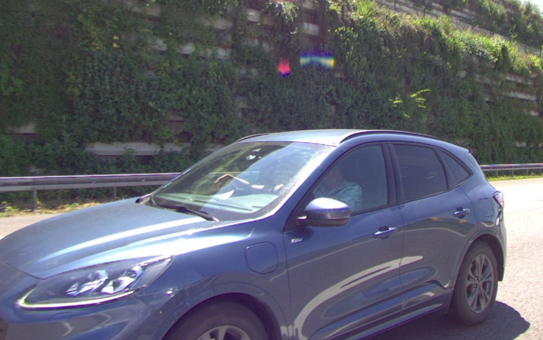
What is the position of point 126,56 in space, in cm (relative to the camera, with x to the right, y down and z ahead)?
(-493, -372, 1659)

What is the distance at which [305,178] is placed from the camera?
4.03 m

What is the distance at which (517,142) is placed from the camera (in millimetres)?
34274

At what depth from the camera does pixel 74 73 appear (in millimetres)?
15299

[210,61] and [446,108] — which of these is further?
[446,108]

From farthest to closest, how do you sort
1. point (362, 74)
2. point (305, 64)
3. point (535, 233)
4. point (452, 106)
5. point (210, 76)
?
1. point (452, 106)
2. point (362, 74)
3. point (305, 64)
4. point (210, 76)
5. point (535, 233)

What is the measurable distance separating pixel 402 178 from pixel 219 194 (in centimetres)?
151

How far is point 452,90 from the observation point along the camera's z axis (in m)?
29.6

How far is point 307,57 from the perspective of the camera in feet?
71.9

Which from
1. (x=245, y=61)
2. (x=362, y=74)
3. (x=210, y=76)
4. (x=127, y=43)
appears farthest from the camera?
(x=362, y=74)

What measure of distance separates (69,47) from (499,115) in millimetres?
27854

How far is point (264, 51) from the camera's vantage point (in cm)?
2047

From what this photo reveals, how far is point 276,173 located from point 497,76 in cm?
3430

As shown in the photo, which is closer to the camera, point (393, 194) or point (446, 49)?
point (393, 194)

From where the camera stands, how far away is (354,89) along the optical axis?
919 inches

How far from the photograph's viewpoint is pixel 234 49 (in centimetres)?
1957

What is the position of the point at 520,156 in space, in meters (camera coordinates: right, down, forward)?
(17.62, -0.95, 33.85)

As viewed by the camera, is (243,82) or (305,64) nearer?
(243,82)

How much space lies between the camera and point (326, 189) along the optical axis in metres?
4.58

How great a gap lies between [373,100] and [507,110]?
15.2 m

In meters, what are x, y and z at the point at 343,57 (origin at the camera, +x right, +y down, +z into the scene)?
(3.50, -5.27, 23.42)

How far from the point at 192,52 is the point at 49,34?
5180mm

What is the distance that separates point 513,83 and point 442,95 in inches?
371
